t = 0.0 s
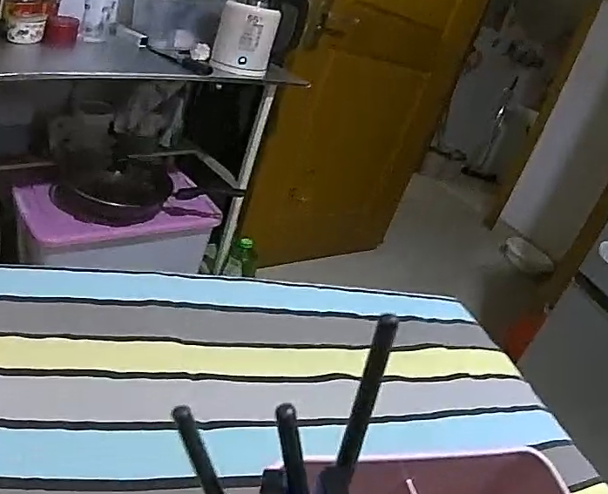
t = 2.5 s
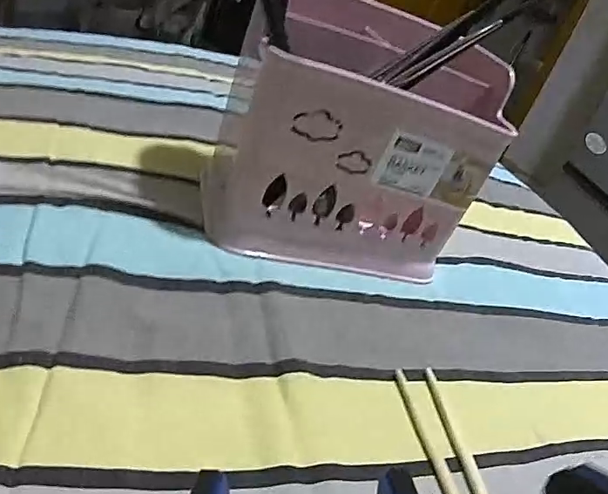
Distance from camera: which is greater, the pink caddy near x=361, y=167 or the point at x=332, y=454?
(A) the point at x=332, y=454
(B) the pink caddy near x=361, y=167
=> (B)
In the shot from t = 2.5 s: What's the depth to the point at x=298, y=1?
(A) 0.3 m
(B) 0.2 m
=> (A)
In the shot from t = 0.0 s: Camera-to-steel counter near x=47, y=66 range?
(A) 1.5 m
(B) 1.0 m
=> (B)
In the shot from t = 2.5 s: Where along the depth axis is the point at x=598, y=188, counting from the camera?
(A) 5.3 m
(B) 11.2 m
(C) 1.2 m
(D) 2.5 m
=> (C)
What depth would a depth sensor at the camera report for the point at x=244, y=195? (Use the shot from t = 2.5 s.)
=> 0.3 m
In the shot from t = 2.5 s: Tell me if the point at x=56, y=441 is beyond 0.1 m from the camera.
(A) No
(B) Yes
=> (B)
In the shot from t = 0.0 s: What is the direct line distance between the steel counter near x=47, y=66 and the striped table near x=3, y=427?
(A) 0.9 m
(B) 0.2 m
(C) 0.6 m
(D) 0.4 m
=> (A)
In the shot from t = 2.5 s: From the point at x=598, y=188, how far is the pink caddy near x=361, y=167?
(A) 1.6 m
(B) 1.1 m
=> (B)
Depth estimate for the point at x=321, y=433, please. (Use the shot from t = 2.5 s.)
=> 0.2 m
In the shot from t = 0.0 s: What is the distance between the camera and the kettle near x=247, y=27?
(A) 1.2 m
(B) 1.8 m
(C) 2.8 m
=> (A)
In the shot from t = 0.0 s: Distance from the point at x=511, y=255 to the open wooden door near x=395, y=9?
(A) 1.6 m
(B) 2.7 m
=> (A)
